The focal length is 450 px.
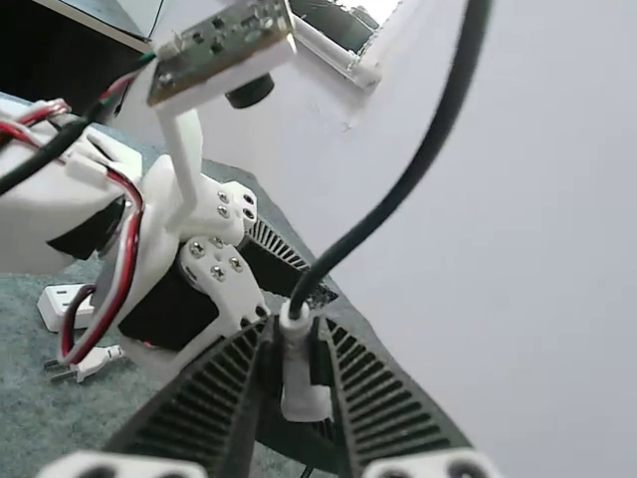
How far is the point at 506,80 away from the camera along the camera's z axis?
0.527 m

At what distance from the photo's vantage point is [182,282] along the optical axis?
144 mm

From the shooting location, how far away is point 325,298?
233mm

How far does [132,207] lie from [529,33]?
0.528 m

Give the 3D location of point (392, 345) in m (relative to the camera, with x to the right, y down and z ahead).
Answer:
(0.088, 0.141, 0.600)

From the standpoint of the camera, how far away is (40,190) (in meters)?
0.136

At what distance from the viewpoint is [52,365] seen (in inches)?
11.14

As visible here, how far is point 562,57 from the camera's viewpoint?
0.491m

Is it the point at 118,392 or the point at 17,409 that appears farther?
the point at 118,392

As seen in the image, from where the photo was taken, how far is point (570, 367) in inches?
18.32

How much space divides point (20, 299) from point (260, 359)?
273mm

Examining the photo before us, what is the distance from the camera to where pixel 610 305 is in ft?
1.468

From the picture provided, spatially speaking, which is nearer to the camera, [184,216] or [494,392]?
[184,216]

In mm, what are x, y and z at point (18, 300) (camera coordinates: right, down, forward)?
(-208, 41, 303)

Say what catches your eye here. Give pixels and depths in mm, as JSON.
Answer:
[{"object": "held plug", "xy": [299, 374], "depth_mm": 126}]

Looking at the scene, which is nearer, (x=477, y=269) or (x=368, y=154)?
(x=477, y=269)

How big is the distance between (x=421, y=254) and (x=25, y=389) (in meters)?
0.443

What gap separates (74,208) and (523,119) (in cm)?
49.5
